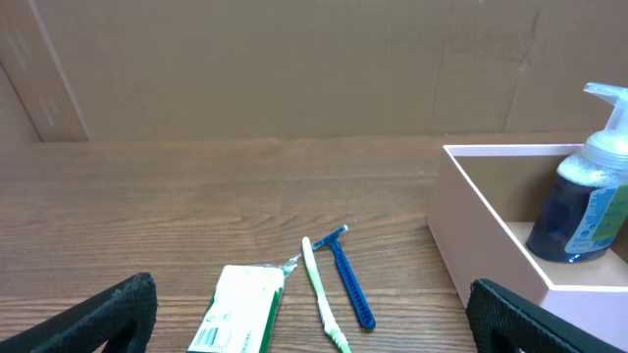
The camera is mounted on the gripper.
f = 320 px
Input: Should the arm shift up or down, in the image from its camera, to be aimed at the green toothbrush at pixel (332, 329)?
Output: down
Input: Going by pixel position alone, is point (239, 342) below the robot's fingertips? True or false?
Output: true
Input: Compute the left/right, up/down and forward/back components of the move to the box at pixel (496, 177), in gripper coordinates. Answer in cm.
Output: right: 19.7cm, then down: 8.0cm, then forward: 23.9cm
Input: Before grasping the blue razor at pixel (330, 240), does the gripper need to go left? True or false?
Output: false
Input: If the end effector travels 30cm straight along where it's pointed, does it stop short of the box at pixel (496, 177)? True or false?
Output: false
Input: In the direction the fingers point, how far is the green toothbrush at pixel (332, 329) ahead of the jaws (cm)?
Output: 10.4cm
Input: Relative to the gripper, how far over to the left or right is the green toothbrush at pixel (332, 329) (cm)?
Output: right: 1.4cm
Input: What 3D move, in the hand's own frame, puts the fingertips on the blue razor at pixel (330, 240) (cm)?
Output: right: 1.7cm, then down: 14.3cm, then forward: 21.3cm
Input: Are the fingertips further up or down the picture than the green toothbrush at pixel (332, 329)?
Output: up
